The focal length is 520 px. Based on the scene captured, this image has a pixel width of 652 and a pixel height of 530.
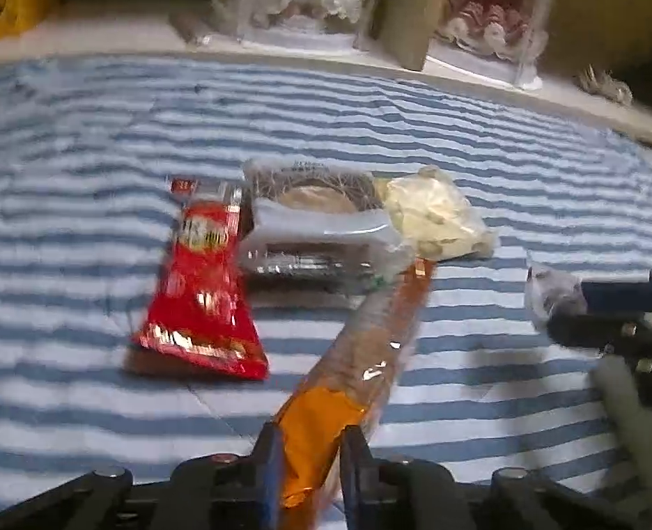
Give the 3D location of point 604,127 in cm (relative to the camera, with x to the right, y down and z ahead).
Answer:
(38.0, -19.6, 62.3)

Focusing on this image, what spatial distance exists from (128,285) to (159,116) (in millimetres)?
171

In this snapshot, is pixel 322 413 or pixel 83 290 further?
pixel 83 290

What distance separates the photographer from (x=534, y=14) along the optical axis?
1.728 feet

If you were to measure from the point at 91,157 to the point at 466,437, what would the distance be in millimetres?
276

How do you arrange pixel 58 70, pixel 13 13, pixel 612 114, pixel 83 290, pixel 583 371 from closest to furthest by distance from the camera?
pixel 83 290 < pixel 583 371 < pixel 58 70 < pixel 13 13 < pixel 612 114

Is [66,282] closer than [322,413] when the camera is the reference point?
No

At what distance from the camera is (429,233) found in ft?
1.03

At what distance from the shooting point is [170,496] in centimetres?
8.2

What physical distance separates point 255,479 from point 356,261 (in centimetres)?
16.0

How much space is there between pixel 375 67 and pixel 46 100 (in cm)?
32.2

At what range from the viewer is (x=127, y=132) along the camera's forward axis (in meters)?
0.34

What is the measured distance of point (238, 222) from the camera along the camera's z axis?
0.25 meters

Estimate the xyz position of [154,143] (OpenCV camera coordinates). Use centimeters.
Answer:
(-11.4, -8.3, 33.1)

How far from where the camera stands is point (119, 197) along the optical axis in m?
0.28

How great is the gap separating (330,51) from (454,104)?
5.53 inches

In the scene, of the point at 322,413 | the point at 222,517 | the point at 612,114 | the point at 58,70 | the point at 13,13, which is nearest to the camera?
the point at 222,517

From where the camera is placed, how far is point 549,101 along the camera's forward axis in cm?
58.8

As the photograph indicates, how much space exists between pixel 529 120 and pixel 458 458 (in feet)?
1.44

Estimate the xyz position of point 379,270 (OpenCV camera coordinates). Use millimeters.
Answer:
(26, 3, 252)

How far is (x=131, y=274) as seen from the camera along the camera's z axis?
0.24m

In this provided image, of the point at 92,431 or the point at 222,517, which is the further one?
the point at 92,431

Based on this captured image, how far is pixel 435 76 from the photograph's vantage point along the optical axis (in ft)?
1.75
